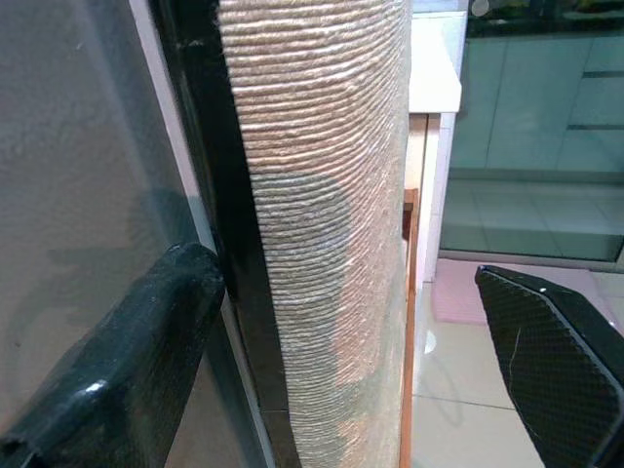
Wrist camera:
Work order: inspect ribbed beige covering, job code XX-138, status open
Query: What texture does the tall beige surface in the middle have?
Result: Closely spaced horizontal ridges
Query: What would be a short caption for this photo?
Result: Black gripper facing a ribbed beige surface indoors
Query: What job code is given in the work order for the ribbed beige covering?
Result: The job code is XX-138.
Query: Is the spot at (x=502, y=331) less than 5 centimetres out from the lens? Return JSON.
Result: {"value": false}
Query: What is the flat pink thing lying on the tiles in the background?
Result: It looks like a floor mat.
